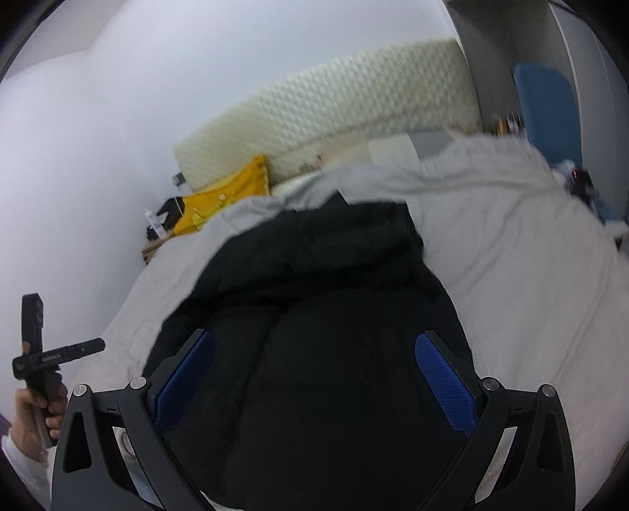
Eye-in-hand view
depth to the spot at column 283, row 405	243 millimeters
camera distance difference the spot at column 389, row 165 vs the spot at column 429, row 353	583 millimeters
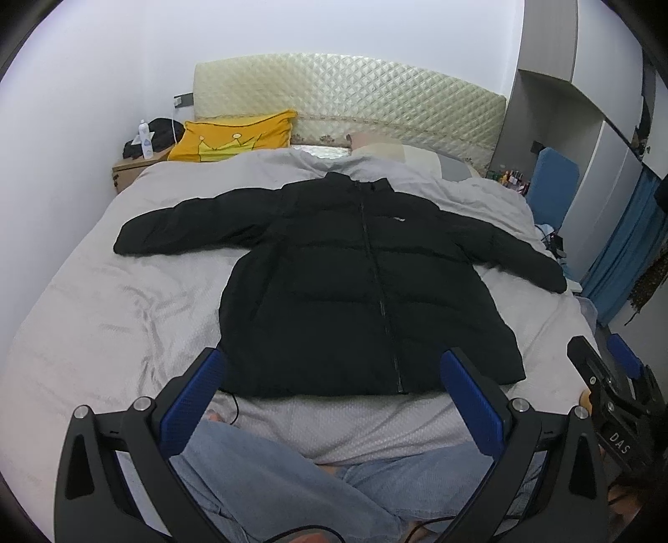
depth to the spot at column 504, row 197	898 millimeters
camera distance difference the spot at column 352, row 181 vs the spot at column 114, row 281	290 millimeters
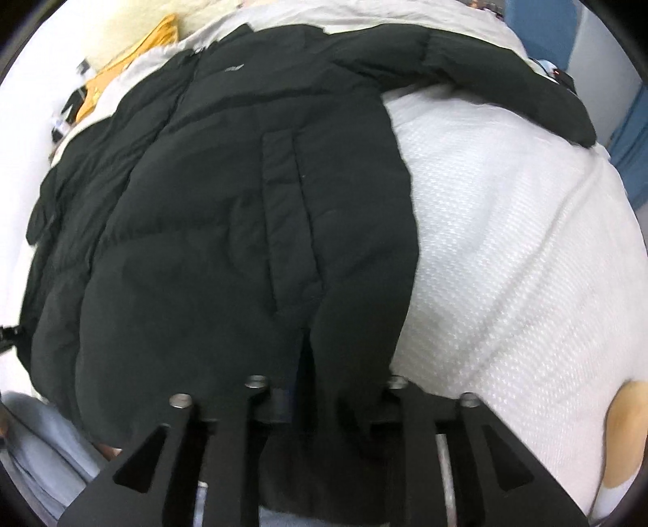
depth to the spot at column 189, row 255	143 millimeters
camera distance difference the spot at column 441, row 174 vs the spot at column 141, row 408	78 millimeters
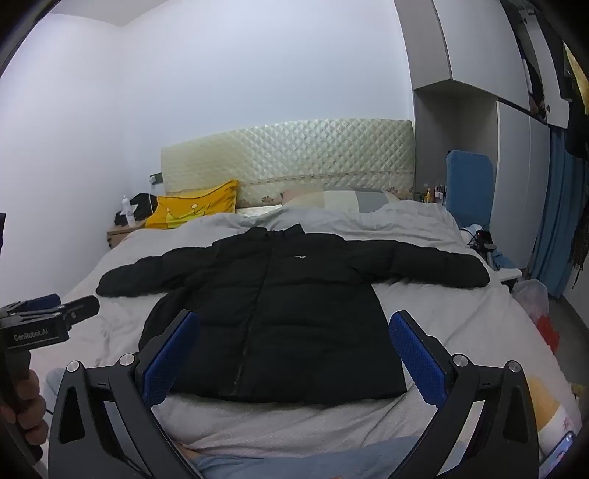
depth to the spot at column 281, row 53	1065 millimeters
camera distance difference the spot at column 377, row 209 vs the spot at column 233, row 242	246 millimeters
